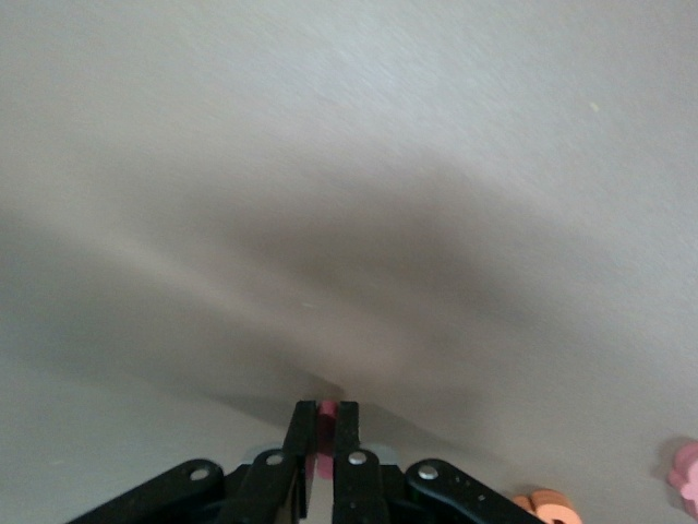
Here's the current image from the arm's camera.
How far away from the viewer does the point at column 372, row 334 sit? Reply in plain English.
Maybe 15.3 cm.
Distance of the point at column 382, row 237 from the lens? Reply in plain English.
It's about 14.4 cm away.
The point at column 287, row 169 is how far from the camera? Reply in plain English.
Depth: 14.0 cm.
